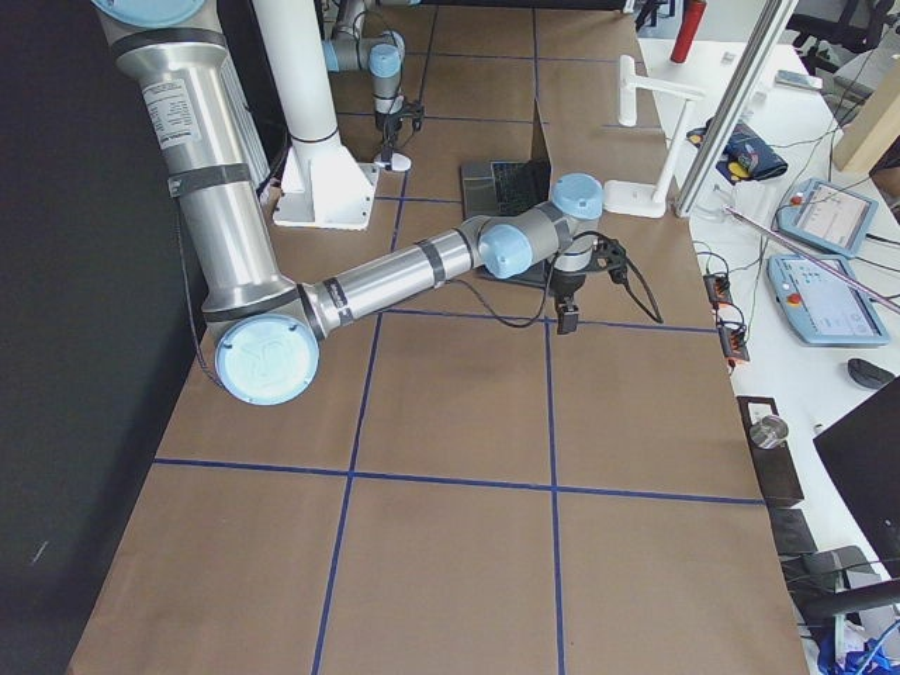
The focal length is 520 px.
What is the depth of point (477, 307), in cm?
125.9
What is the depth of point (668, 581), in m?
0.912
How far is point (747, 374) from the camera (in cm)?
126.8
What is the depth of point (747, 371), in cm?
127.4
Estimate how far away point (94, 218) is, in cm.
92.4
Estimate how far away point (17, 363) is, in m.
0.788
